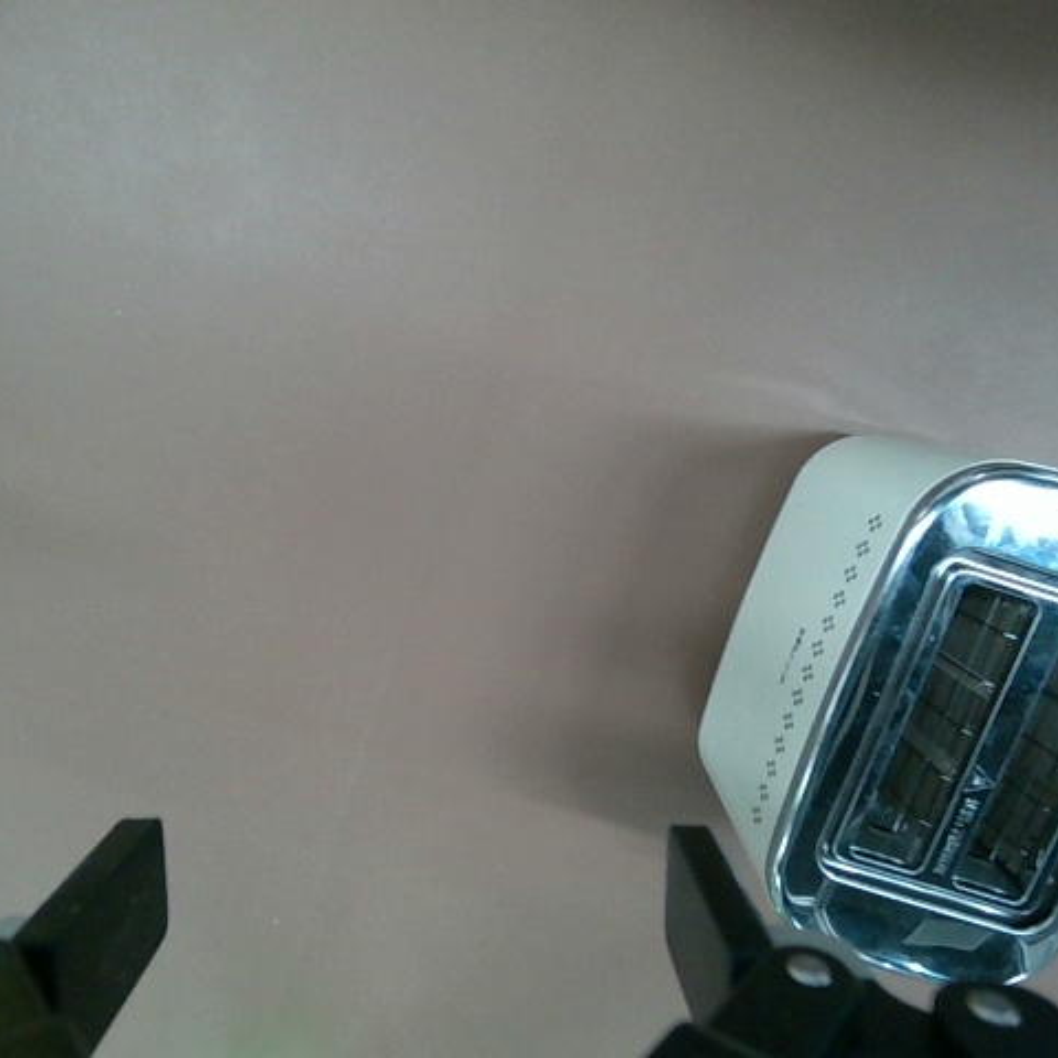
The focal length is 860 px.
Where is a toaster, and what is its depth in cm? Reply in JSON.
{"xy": [937, 728], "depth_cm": 40.8}
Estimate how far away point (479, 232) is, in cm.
51.9
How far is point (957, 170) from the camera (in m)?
0.506
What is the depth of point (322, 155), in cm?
51.4
